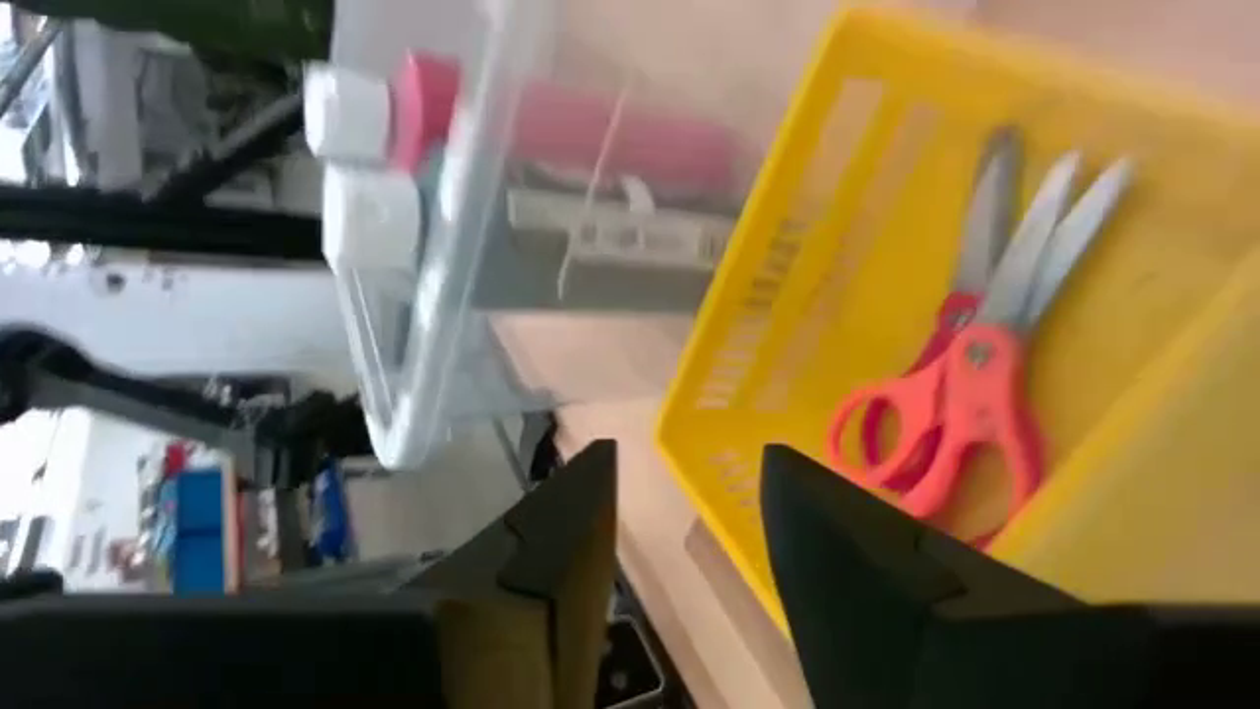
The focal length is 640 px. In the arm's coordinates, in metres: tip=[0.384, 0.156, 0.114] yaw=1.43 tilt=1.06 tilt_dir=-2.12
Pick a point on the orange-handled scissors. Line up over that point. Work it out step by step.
Orange-handled scissors: pixel (959, 396)
Where the gripper would land: (1056, 424)
Gap right in the image ~ -0.021 m
Gap up in the image ~ 0.007 m
Image right, in the arm's axes = (cos(yaw), sin(yaw)) = (cos(1.43), sin(1.43)) = (0.140, 0.990)
Image up, in the arm's axes = (-sin(yaw), cos(yaw)) = (-0.990, 0.140)
Move = gap right * image right + gap up * image up = -0.021 * (0.140, 0.990) + 0.007 * (-0.990, 0.140) = (-0.010, -0.020) m
Goal = tip + move = (0.384, 0.156) + (-0.010, -0.020) = (0.374, 0.136) m
Distance to move = sqrt((-0.010)**2 + (-0.020)**2) = 0.022 m
Lined up to begin with (within 0.02 m)? 0.022 >= 0.02, so no
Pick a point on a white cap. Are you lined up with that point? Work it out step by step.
White cap: pixel (343, 95)
Where the gripper would land: (1056, 424)
Gap right in the image ~ -0.137 m
Gap up in the image ~ 0.102 m
Image right, in the arm's axes = (cos(yaw), sin(yaw)) = (cos(1.43), sin(1.43)) = (0.140, 0.990)
Image up, in the arm's axes = (-sin(yaw), cos(yaw)) = (-0.990, 0.140)
Move = gap right * image right + gap up * image up = -0.137 * (0.140, 0.990) + 0.102 * (-0.990, 0.140) = (-0.120, -0.121) m
Goal = tip + move = (0.384, 0.156) + (-0.120, -0.121) = (0.264, 0.035) m
Distance to move = sqrt((-0.120)**2 + (-0.121)**2) = 0.170 m
Lined up (within 0.02 m)? 0.170 >= 0.02, so no
